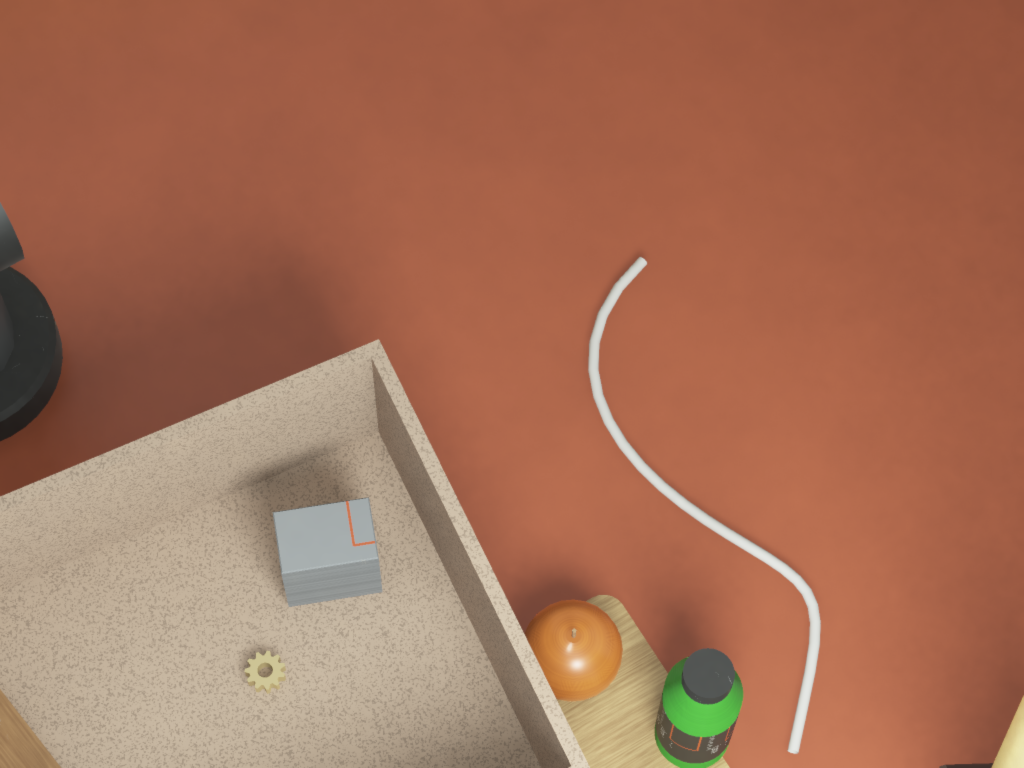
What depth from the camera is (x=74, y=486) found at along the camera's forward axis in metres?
1.478

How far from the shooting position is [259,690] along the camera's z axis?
1539 millimetres

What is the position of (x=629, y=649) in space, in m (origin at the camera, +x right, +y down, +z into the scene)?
(0.074, 0.167, 1.558)

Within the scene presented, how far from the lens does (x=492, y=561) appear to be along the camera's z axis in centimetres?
158.3

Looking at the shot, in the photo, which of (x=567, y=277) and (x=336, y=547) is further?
(x=567, y=277)

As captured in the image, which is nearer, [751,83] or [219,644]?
[219,644]

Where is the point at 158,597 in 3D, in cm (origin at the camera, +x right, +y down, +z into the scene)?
(-22.4, 13.5, 156.6)

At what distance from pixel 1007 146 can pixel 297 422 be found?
0.540 m

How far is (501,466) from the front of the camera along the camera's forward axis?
5.282 feet

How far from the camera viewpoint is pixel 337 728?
5.027 feet

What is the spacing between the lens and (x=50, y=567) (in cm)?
156.7

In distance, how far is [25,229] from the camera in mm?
1677

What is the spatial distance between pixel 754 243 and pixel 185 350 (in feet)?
1.281

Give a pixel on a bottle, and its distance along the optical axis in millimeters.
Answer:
(698, 709), 1436 millimeters

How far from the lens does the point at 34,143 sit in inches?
67.09

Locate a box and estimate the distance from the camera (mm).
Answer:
[328,552], 1511 mm

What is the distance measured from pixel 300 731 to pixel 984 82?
66.0cm

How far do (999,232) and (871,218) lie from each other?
87 mm
